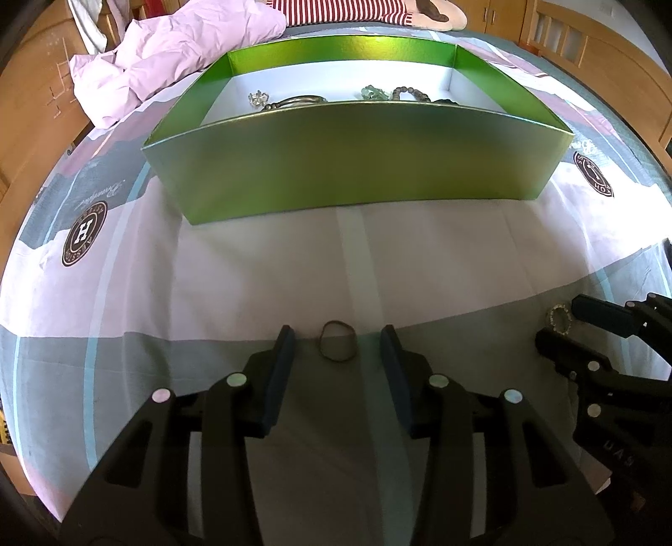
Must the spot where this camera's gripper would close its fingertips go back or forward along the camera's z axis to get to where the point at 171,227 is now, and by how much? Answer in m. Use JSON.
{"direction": "forward", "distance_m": 0.028}

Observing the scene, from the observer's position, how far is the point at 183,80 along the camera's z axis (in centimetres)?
36.1

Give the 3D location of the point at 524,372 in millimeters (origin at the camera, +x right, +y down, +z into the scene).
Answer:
(104, 59, 105)

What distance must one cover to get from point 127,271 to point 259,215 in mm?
113

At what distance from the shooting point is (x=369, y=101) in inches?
3.92

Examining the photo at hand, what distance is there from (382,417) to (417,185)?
132 mm

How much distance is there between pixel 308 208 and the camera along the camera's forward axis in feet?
0.526

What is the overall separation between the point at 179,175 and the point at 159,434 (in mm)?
129

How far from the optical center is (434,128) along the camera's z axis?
112 millimetres

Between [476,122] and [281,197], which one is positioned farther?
[281,197]

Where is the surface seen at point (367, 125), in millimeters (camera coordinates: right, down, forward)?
(15, -68, 111)

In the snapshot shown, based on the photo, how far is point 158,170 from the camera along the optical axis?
11.4 centimetres

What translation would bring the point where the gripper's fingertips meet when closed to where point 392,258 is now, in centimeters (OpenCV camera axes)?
(3.2, -3.9, 1.2)

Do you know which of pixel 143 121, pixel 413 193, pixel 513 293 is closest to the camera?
pixel 513 293

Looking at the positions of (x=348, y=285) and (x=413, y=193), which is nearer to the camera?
(x=348, y=285)

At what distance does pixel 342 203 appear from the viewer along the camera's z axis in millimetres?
160

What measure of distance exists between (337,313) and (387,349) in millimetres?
34

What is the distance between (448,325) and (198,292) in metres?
0.141

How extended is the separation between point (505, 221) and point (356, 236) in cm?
11.0

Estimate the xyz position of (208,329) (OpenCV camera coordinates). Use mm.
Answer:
(-70, 35, 126)

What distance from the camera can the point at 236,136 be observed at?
0.107m

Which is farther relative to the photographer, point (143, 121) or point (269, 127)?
point (143, 121)

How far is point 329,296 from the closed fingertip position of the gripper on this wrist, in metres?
0.019

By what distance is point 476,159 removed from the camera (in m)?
0.130

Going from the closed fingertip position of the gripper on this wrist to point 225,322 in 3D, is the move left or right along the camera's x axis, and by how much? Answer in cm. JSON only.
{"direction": "left", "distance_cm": 5.9}

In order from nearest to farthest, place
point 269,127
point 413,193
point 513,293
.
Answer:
point 269,127, point 513,293, point 413,193

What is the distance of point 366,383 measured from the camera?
0.366 ft
